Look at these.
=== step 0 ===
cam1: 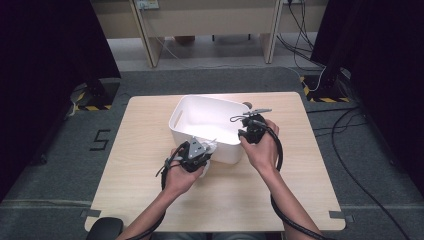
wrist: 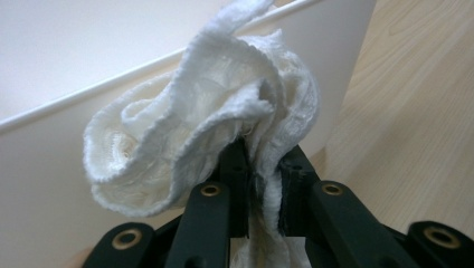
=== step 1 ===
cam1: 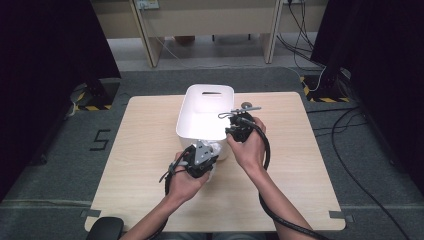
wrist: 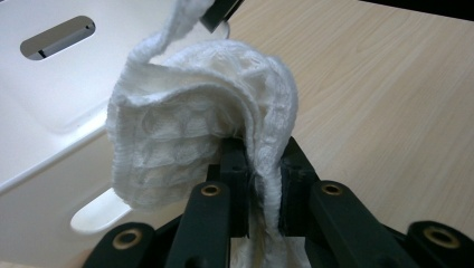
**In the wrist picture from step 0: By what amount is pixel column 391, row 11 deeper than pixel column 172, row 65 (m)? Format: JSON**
{"result_m": 0.245}

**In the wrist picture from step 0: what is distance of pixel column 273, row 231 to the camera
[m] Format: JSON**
{"result_m": 0.084}

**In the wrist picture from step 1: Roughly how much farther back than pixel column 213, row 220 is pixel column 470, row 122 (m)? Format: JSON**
{"result_m": 0.173}

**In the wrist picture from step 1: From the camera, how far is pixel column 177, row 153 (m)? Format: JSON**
{"result_m": 0.095}

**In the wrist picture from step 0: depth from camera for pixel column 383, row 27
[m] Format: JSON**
{"result_m": 0.309}

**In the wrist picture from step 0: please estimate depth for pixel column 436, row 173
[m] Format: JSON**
{"result_m": 0.190}

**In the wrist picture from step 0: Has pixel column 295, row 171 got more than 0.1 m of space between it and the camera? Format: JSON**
{"result": false}

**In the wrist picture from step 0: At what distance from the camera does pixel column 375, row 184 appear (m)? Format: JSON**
{"result_m": 0.192}

